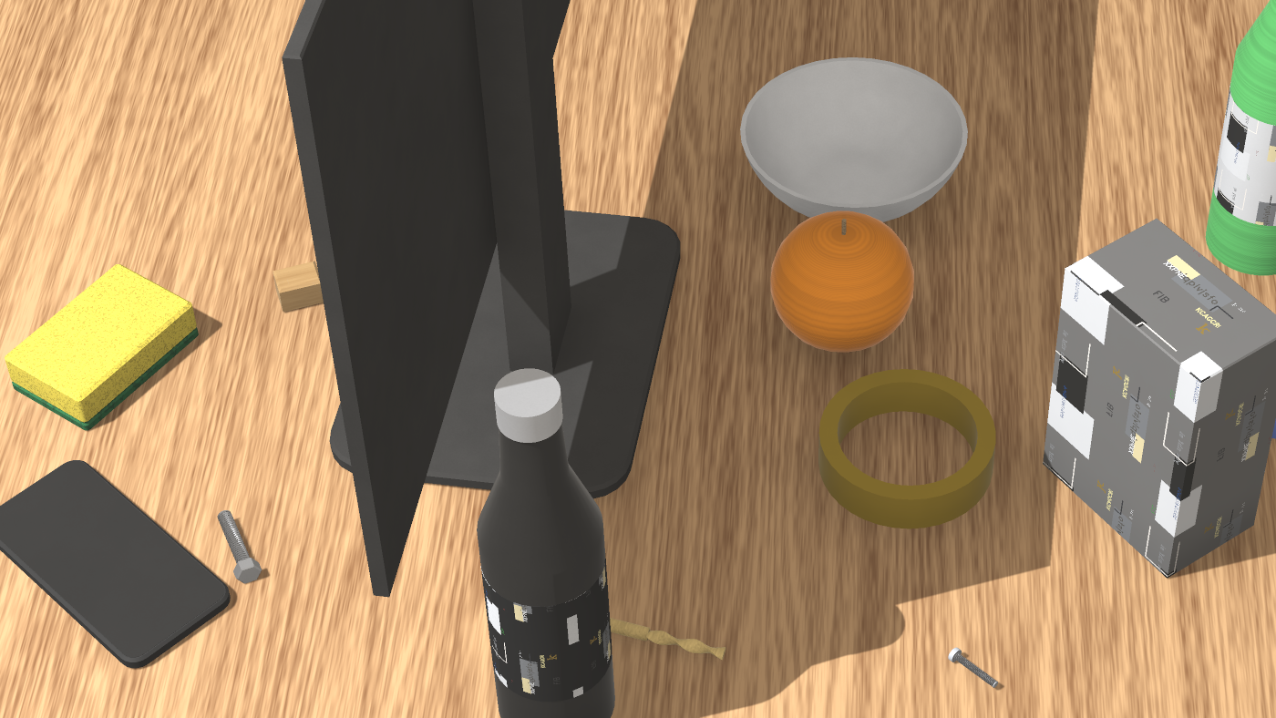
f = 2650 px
Question: Depth to the surface at x=96, y=487, please. Measure in metres. No need to be exact.
Answer: approximately 1.5 metres

Question: From this vantage point, how far off is the monitor located at x=419, y=237? Measure in metres. No need to be exact.
Answer: approximately 1.3 metres

Question: What's the depth to the bolt located at x=971, y=666? Measure in metres. No need to be exact.
Answer: approximately 1.4 metres

Question: Find the real distance, not the image one, between the bottle located at x=543, y=565 and the bowl located at x=853, y=137. Measure in metres. No need to be exact.
Answer: approximately 0.5 metres

Question: Find the depth of the surface at x=559, y=394. Measure in metres. No need to be exact.
Answer: approximately 1.2 metres

Question: Could you work out the distance between the monitor located at x=419, y=237 and the bolt located at x=971, y=666? Measure in metres. No need to be exact.
Answer: approximately 0.4 metres

Question: Depth estimate for the surface at x=282, y=15, please. Measure in metres. No need to be exact.
Answer: approximately 1.7 metres

